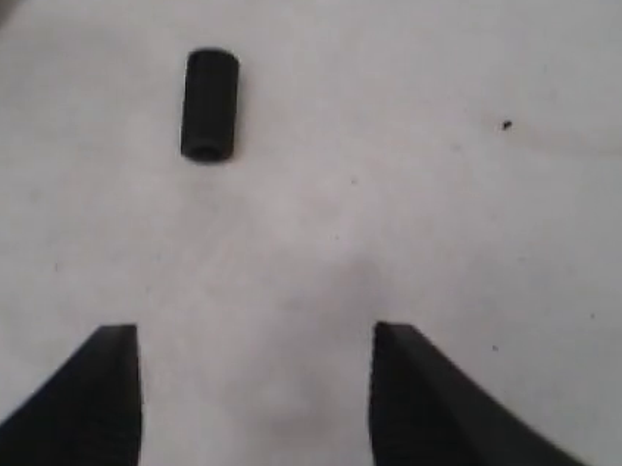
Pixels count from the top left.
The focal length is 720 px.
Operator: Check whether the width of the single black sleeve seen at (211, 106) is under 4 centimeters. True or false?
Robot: True.
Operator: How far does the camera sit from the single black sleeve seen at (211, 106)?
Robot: About 23.6 centimeters.
